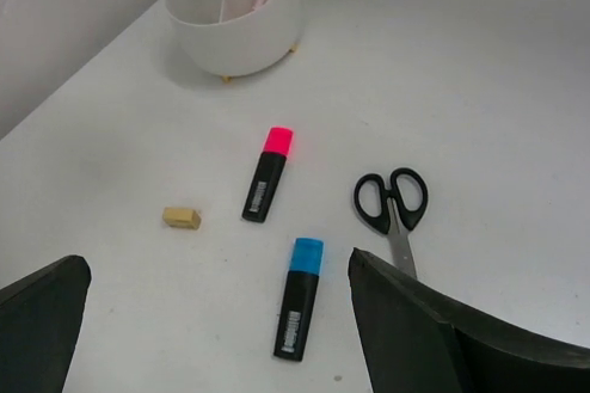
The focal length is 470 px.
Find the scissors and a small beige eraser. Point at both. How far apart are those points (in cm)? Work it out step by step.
Scissors: at (394, 216), depth ≈ 41.3 cm
Small beige eraser: at (185, 218), depth ≈ 46.0 cm
Offset across the image ≈ 18.8 cm
Depth offset = 46.0 - 41.3 = 4.7 cm
Total distance = √(offset across the image² + depth offset²) = √(18.8² + 4.7²) = 19.4 cm
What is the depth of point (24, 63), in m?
0.649
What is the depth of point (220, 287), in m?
0.433
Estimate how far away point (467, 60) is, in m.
0.485
